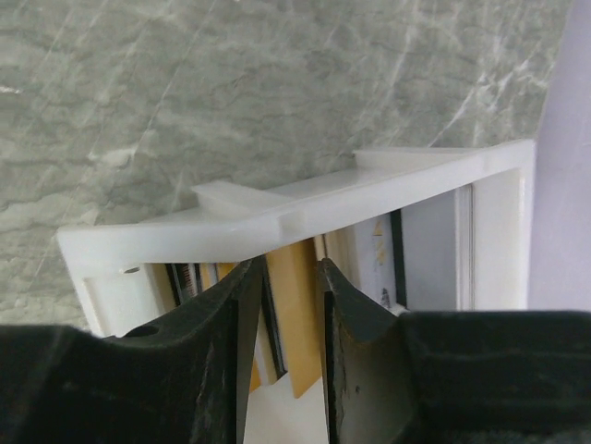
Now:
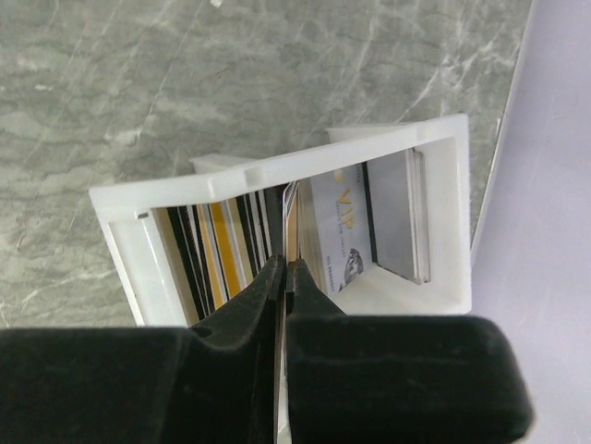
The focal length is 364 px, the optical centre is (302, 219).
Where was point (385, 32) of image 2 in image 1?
[422, 44]
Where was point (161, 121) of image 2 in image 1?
[161, 138]
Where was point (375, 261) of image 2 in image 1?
[403, 304]
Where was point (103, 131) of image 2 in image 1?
[87, 149]
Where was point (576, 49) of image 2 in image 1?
out of view
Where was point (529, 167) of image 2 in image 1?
[558, 197]
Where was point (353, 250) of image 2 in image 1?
[384, 290]
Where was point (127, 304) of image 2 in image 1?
hidden
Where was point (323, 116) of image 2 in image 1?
[352, 136]
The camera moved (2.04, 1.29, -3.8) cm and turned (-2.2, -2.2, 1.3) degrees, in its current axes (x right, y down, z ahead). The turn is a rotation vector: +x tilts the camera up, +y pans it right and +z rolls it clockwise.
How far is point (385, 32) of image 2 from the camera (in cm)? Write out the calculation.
In image 1: (422, 44)
Lens distortion: small
Corrected for the turn = (422, 44) rotated by (2.2, 2.2, -1.3) degrees = (436, 21)
Shift in x = 436 - 385 = 51 px
Pixels from centre = 436 - 302 = 134 px
Depth = (focal length * move right - pixels from centre * move ahead) / shift = (364 * 2.04 - 134 * (-3.8)) / 51 = (742.56 - (-509.2)) / 51 = 1251.76 / 51 = 24.5 cm
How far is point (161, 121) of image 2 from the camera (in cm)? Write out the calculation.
In image 1: (161, 138)
Lens distortion: small
Corrected for the turn = (161, 138) rotated by (2.2, 2.2, -1.3) degrees = (174, 128)
Shift in x = 174 - 161 = 13 px
Pixels from centre = 174 - 302 = -128 px
Depth = (focal length * move right - pixels from centre * move ahead) / shift = (364 * 2.04 - (-128) * (-3.8)) / 13 = (742.56 - 486.4) / 13 = 256.16 / 13 = 19.7 cm
